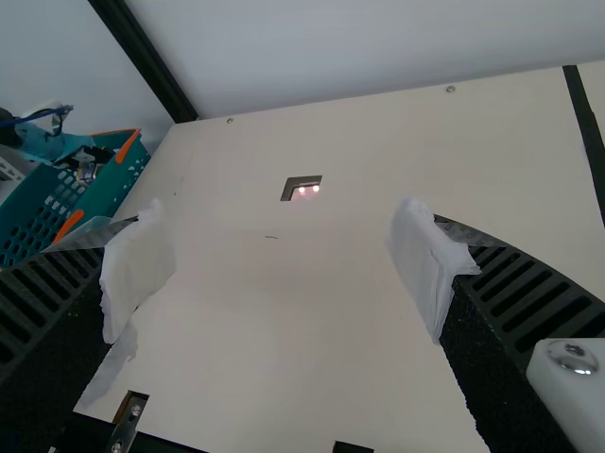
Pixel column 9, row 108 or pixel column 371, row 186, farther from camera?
pixel column 9, row 108

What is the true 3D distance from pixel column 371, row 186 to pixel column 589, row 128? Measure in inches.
11 inches

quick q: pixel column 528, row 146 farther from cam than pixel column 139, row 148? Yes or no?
no

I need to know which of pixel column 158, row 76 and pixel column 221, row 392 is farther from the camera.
pixel column 158, row 76

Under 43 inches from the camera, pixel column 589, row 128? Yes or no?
yes

